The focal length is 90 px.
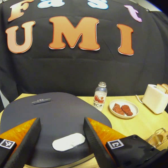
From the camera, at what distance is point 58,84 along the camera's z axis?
681 mm

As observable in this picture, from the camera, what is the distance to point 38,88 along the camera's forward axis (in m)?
0.690

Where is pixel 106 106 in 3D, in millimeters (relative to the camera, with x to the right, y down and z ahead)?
(154, 163, 569)

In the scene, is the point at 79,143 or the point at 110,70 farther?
the point at 110,70

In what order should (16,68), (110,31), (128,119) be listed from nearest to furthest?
(128,119)
(110,31)
(16,68)

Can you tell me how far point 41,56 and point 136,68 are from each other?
0.752 meters

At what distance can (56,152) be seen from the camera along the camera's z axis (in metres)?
0.087

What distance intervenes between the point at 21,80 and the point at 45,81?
25.2 cm

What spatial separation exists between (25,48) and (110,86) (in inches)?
29.63

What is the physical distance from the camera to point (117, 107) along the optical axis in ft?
1.717

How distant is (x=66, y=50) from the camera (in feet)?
1.893

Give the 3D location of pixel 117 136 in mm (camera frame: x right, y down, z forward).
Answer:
(48, 73, 93)

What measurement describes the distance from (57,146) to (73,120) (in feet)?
0.222

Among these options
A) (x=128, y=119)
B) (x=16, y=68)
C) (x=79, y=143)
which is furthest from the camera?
(x=16, y=68)

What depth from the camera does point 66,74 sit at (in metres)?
0.649

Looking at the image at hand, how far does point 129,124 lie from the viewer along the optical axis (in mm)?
381

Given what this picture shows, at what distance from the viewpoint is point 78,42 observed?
56.1 centimetres

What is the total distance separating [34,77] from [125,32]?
2.819 feet

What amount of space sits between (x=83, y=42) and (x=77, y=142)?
616 millimetres

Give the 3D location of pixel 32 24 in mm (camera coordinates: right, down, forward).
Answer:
(-343, -519, 461)

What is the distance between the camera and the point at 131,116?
1.398 ft

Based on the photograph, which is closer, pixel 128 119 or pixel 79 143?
pixel 79 143

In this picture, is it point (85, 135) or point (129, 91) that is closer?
point (85, 135)
